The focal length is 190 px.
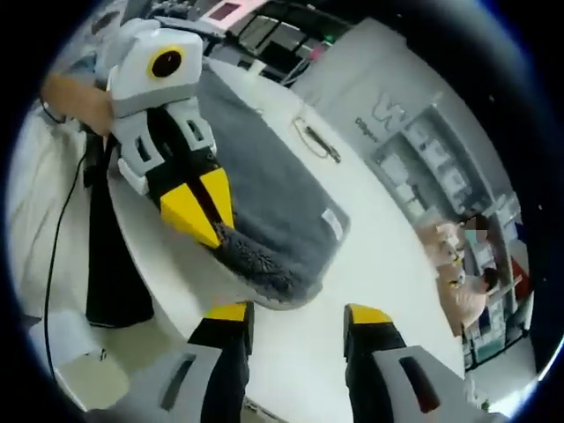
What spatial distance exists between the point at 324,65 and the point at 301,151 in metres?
2.456

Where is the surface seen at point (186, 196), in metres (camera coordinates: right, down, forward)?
(-0.069, -0.016, 0.107)

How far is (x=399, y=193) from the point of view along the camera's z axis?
204.7 centimetres

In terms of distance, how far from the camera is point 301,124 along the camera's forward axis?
599 mm

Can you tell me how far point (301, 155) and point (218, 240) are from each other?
349 millimetres

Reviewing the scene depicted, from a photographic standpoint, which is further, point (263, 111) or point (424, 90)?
point (424, 90)

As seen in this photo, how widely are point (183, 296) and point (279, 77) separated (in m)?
2.816

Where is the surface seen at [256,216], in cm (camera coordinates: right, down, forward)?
(-4.1, -0.4, 20.6)

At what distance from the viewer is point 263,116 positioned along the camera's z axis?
41.9cm

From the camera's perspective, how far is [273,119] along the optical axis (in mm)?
450

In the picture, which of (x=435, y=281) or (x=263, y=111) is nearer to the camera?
(x=263, y=111)

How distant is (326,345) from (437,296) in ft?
2.893

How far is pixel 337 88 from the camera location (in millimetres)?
2010

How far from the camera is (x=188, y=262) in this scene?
5.22 inches

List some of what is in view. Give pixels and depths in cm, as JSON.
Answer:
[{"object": "white table", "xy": [388, 291], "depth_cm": 32.2}]

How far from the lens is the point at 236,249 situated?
0.117 metres

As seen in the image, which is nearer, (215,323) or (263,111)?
(215,323)

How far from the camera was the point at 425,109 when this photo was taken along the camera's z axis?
149.4 cm
